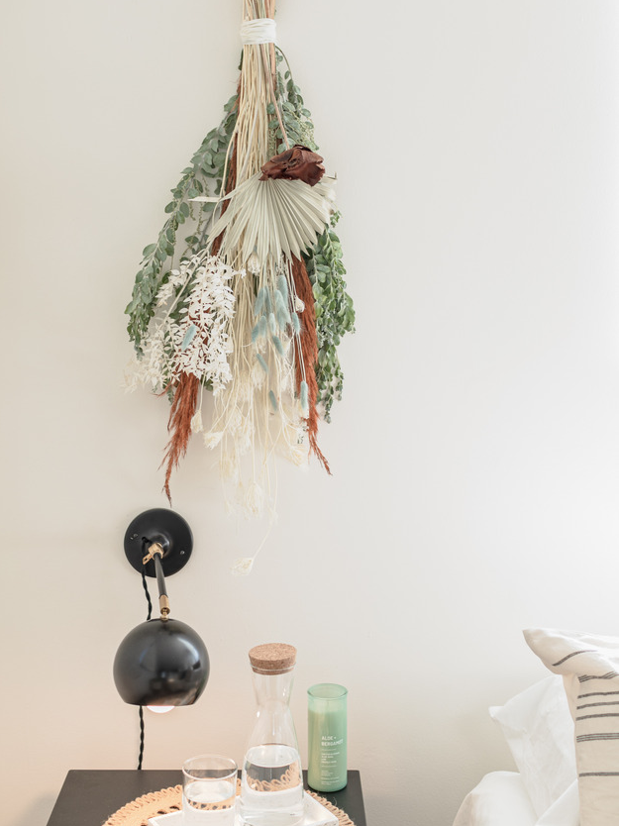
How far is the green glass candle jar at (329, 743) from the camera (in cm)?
140.4
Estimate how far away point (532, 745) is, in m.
1.371
